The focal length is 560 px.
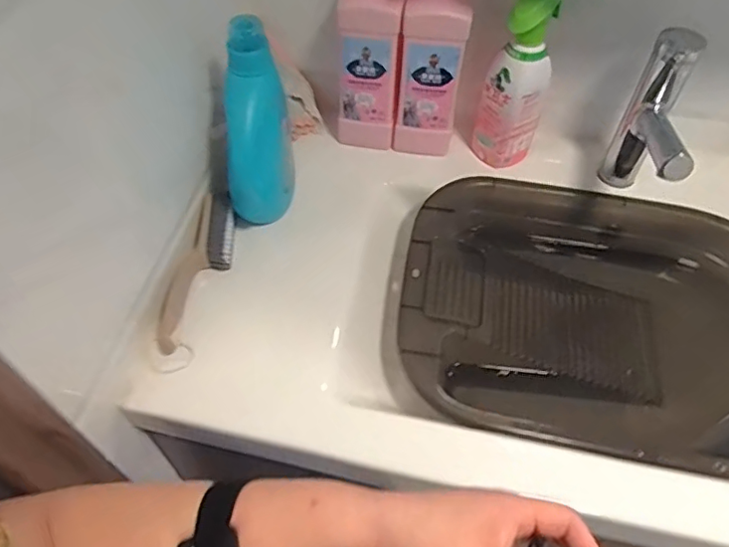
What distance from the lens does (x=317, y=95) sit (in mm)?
832

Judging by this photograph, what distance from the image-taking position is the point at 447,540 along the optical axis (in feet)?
1.016

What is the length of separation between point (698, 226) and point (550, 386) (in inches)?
11.35

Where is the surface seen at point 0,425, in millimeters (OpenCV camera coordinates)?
(-248, 103, 371)

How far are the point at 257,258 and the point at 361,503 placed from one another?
410mm

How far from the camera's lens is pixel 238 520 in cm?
32.9

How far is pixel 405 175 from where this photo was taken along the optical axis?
783 millimetres

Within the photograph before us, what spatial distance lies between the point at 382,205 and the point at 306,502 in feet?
1.675

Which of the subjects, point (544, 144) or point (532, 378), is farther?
point (544, 144)

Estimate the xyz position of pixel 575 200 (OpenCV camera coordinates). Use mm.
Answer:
(272, -96, 738)

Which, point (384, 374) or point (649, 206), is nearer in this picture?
point (384, 374)

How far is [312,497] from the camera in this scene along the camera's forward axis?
1.090 feet

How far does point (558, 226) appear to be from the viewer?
752mm

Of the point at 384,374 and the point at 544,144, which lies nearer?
the point at 384,374

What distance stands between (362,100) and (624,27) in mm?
337

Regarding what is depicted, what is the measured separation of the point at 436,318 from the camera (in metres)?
0.625

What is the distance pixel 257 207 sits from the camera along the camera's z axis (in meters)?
0.682

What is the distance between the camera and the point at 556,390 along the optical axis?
2.174ft

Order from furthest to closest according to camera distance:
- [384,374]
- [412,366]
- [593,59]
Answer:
1. [593,59]
2. [384,374]
3. [412,366]

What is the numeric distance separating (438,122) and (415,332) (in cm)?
29.3

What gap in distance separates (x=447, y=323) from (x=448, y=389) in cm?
8.7

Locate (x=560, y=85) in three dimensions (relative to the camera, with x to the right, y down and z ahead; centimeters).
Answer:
(25.9, -25.2, 74.9)

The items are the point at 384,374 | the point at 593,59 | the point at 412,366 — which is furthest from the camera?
the point at 593,59
